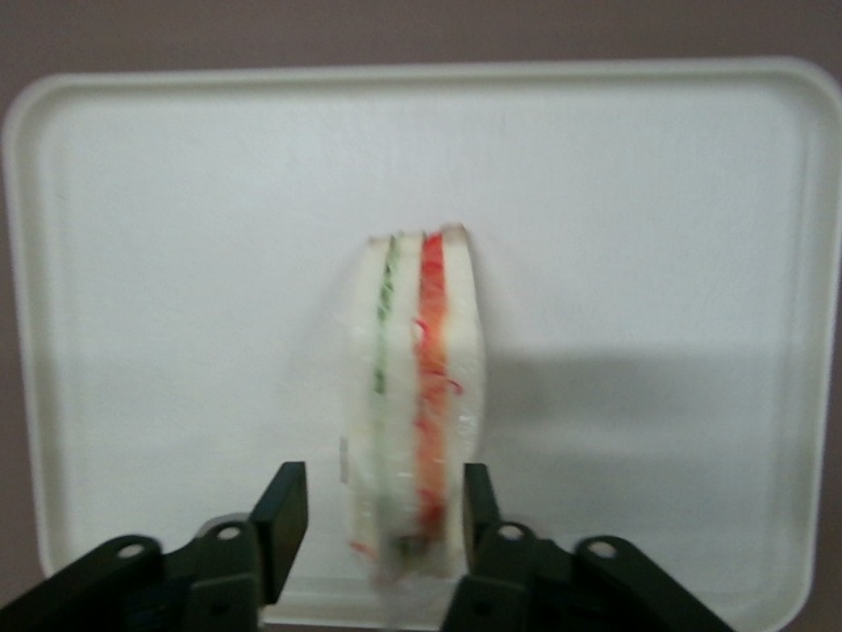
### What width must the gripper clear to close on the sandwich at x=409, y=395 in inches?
2.1 in

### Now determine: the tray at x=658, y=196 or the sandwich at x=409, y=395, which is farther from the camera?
The tray

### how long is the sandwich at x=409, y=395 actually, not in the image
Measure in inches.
5.8 in

